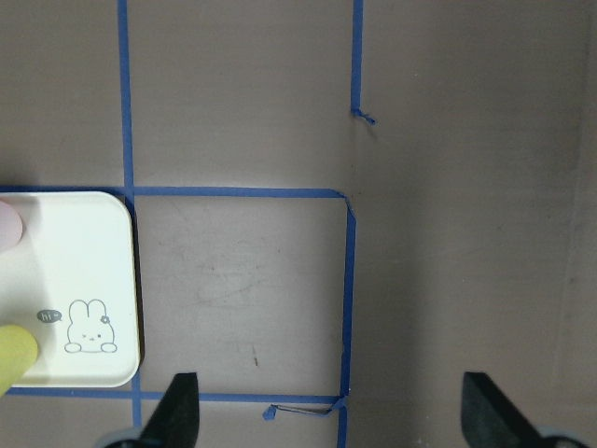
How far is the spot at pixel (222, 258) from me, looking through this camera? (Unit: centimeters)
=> 47.8 centimeters.
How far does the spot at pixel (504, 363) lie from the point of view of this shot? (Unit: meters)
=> 0.491 meters.
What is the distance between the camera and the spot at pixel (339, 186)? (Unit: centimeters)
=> 46.4 centimeters.
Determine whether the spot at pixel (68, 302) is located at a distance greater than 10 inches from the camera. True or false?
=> True.
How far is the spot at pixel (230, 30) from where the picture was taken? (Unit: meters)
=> 0.443 meters.
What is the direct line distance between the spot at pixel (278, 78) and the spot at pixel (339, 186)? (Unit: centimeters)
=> 12.8 centimeters.
